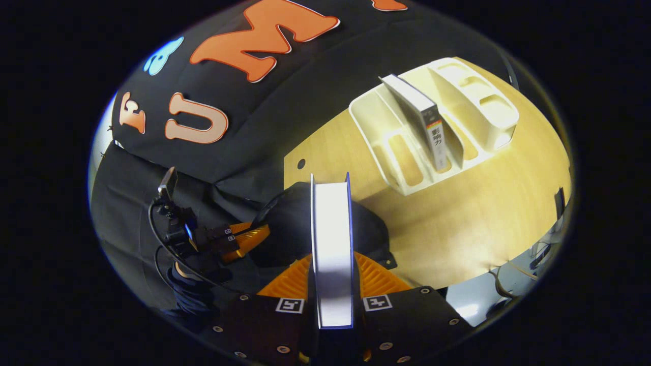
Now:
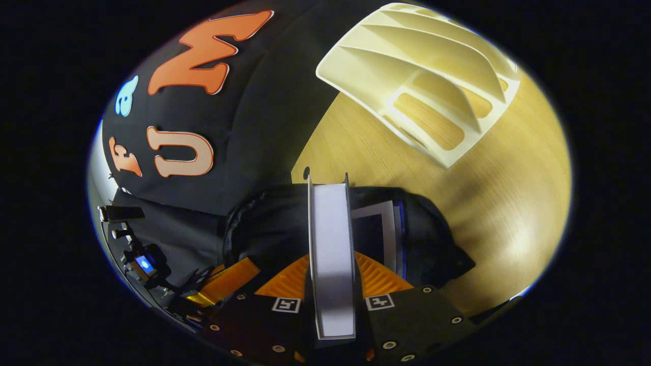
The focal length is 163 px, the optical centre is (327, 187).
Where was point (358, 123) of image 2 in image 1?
[356, 142]
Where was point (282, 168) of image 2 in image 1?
[278, 153]
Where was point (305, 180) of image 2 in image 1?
[300, 170]
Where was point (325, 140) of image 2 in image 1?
[325, 143]
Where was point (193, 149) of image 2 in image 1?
[210, 121]
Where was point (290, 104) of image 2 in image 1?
[308, 107]
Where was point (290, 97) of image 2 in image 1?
[311, 102]
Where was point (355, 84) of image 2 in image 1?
[369, 122]
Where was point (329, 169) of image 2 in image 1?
[323, 165]
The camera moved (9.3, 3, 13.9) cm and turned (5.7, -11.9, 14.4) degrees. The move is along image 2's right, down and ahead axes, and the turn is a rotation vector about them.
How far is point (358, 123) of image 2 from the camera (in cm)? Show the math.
In image 1: (356, 142)
Lens distortion: too large to triangulate
Estimated depth ~ 40.3 cm
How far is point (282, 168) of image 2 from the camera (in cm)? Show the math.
In image 1: (278, 153)
Lens distortion: too large to triangulate
Estimated depth ~ 76.0 cm
